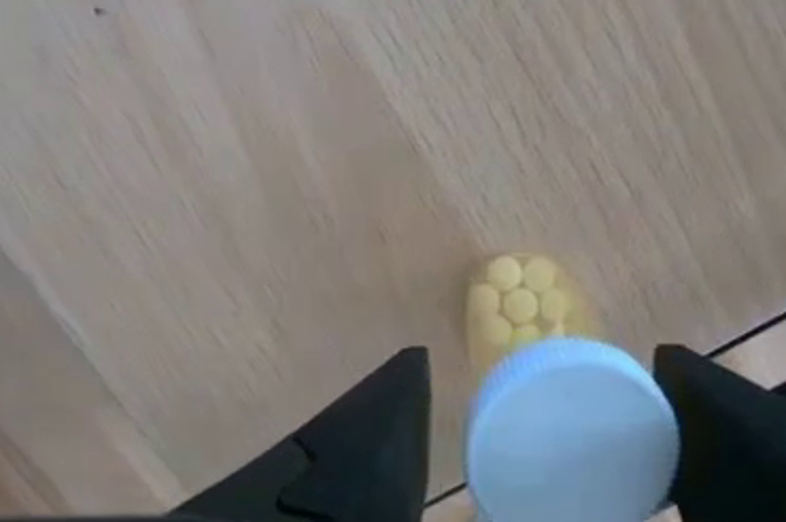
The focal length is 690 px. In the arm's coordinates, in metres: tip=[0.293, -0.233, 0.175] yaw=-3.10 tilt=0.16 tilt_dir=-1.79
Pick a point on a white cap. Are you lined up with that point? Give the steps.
White cap: pixel (570, 444)
Where the gripper would land: (553, 371)
Gap right in the image ≈ -0.001 m
Gap up in the image ≈ 0.001 m
Image right, in the arm's axes = (cos(yaw), sin(yaw)) = (cos(-3.10), sin(-3.10)) = (-0.999, -0.042)
Image up, in the arm's axes = (-sin(yaw), cos(yaw)) = (0.042, -0.999)
Move = gap right × image right + gap up × image up = -0.001 × (-0.999, -0.042) + 0.001 × (0.042, -0.999) = (0.001, -0.001) m
Goal = tip + move = (0.293, -0.233) + (0.001, -0.001) = (0.294, -0.234) m
Length of the move = √(0.001² + (-0.001)²) = 0.001 m
Lined up (within 0.02 m)? 0.001 < 0.02, so yes
